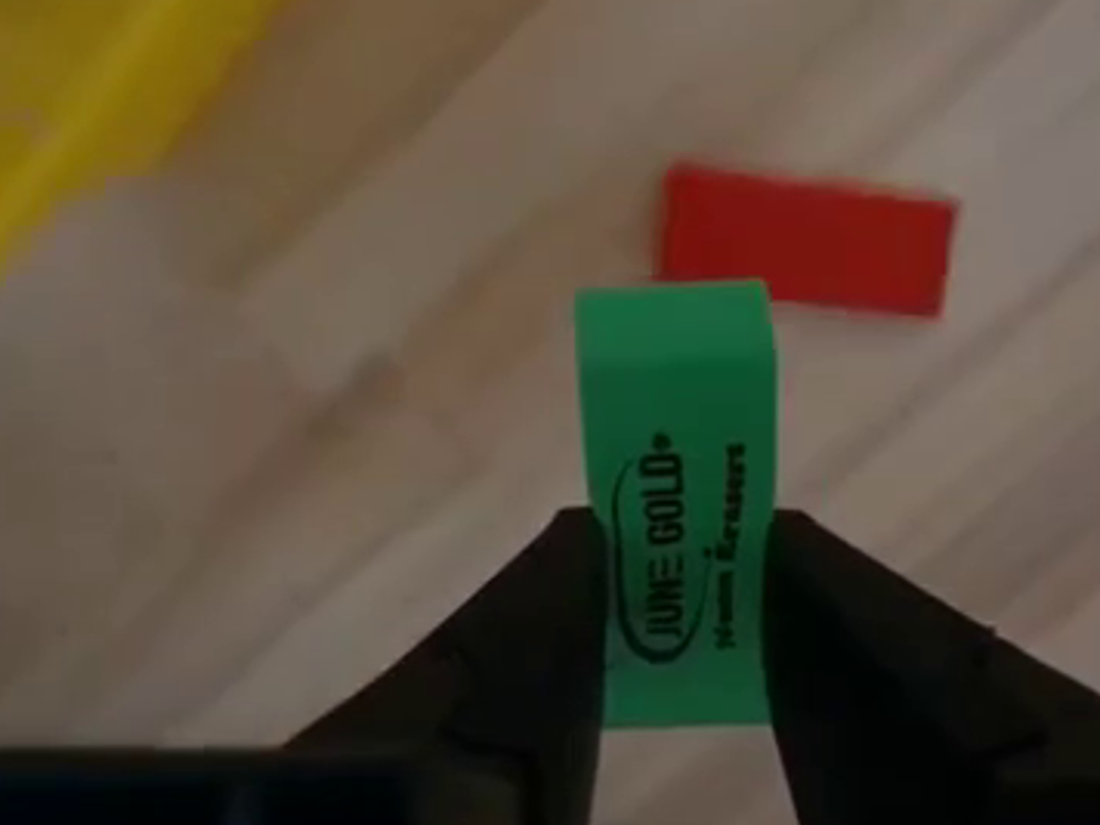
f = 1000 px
Prompt: A laser rangefinder at the camera fires one pulse that strikes both the green eraser at pixel (675, 526) and the red eraser at pixel (804, 239). Does the reflection off the green eraser at pixel (675, 526) come back earlier?
Response: Yes

Prompt: Suppose the picture is drawn on a screen starting at its bottom row. Which shows up first, the green eraser at pixel (675, 526) or the red eraser at pixel (804, 239)?
Response: The green eraser

Prompt: Pulled directly away from the camera, would the red eraser at pixel (804, 239) lead the way ahead of the green eraser at pixel (675, 526)?
Response: Yes

